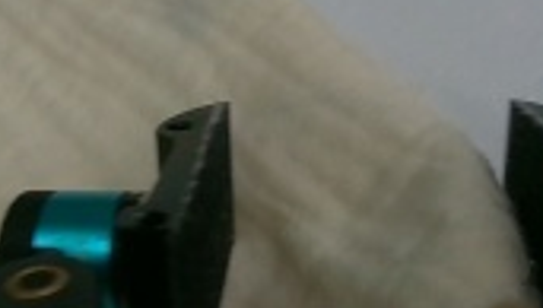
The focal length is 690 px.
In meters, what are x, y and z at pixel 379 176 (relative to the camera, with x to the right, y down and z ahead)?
(0.013, 0.003, 0.083)

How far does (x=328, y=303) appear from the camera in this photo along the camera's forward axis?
0.080 metres

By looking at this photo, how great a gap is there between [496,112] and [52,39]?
0.079 m

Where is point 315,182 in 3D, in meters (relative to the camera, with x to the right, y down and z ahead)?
(0.006, 0.004, 0.086)

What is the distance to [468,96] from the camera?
0.127 metres

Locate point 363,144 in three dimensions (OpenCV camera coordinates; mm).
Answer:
(11, -1, 85)

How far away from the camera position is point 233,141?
93 millimetres

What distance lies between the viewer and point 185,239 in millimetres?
69

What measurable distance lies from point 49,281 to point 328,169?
3.5cm

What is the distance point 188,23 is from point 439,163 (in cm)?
4.3

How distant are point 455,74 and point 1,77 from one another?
0.081m

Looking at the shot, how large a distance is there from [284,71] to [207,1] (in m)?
0.018

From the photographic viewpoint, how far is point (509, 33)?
0.434 feet

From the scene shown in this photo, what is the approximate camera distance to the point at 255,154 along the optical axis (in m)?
0.091

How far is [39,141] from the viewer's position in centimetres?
10.5

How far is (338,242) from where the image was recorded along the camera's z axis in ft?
0.269

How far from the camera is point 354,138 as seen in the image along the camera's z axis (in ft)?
0.281
